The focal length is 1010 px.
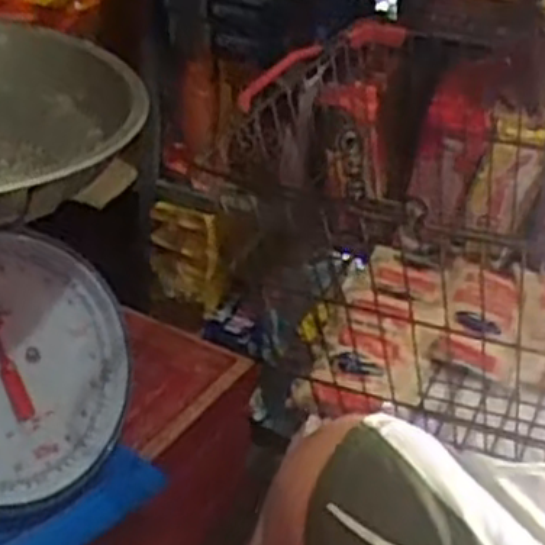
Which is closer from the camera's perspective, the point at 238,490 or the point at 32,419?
the point at 32,419

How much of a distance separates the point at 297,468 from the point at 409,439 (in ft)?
0.208

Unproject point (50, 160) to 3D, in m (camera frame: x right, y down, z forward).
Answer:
(-0.161, -0.082, 0.734)

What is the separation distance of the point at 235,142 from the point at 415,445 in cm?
57.5

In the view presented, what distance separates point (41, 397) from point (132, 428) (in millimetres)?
149

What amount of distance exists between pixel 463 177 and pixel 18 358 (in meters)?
0.424

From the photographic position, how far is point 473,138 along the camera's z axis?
2.903 feet

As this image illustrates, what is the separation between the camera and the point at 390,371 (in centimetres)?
73.6

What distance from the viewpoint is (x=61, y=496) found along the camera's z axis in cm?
80.4

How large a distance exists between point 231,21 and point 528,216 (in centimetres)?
32.4

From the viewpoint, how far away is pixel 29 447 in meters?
0.788

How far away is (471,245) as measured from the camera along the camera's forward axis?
0.939 metres

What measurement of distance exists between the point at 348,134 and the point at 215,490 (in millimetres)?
370

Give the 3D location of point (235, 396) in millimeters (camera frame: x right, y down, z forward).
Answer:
(-35, 120, 985)

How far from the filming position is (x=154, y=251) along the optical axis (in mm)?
1091

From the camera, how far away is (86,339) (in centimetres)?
83.7

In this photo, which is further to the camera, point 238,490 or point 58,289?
point 238,490

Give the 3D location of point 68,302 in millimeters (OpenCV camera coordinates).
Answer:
(-165, 24, 826)

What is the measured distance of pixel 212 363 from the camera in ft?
3.369

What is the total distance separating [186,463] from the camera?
0.959m
